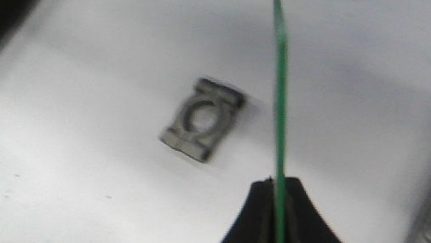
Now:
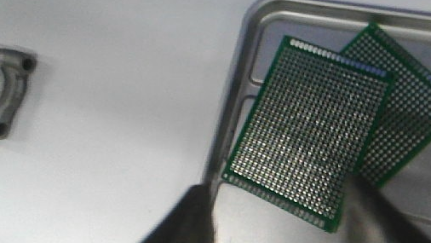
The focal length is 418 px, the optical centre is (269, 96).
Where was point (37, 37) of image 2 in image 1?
[250, 78]
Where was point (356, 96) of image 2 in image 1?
out of view
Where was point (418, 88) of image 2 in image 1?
out of view
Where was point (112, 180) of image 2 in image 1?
hidden
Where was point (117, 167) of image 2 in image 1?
hidden
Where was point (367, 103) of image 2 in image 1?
out of view
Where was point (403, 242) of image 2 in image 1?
on the gripper
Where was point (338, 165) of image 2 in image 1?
out of view
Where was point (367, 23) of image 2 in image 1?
out of view
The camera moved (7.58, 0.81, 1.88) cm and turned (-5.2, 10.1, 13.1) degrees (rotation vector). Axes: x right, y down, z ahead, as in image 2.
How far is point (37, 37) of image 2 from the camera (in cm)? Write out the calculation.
Match in image 1: (250, 78)
Lens distortion: small
With the camera's turn undone = (250, 78) rotated by (5.2, -10.1, -13.1) degrees = (167, 53)
Parallax in x = 167 - 37 = 130 px
Pixels from centre = 167 - 269 = -102 px
Depth = (focal length · move right - pixels from centre · move ahead) / parallax = (418 · 7.58 - (-102) · 1.88) / 130 = (3168.44 - (-191.76)) / 130 = 3360.2 / 130 = 25.8 cm
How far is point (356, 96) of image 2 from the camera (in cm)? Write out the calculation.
Match in image 1: out of view, so can't triangulate
Estimated depth ≈ 20.3 cm
